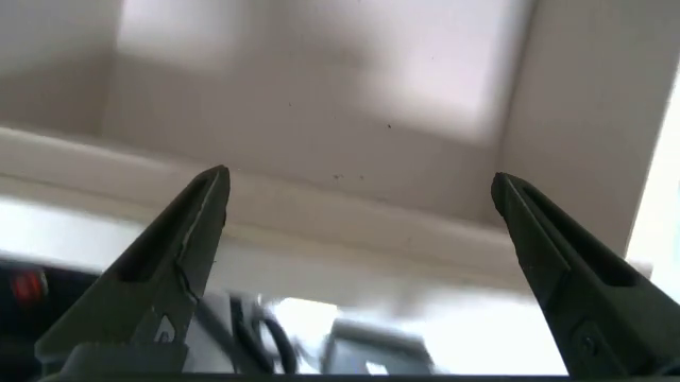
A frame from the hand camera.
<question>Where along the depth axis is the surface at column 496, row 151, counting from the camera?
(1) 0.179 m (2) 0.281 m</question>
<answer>2</answer>
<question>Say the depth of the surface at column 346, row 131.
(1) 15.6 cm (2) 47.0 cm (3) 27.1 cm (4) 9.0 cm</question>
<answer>3</answer>
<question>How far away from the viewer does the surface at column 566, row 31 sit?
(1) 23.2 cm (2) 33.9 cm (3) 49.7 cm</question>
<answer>1</answer>
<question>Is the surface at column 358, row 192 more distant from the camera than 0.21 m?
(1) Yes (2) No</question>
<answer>1</answer>
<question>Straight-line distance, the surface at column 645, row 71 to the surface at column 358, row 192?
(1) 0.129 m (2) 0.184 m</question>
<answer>2</answer>
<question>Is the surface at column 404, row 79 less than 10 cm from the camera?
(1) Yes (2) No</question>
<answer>2</answer>
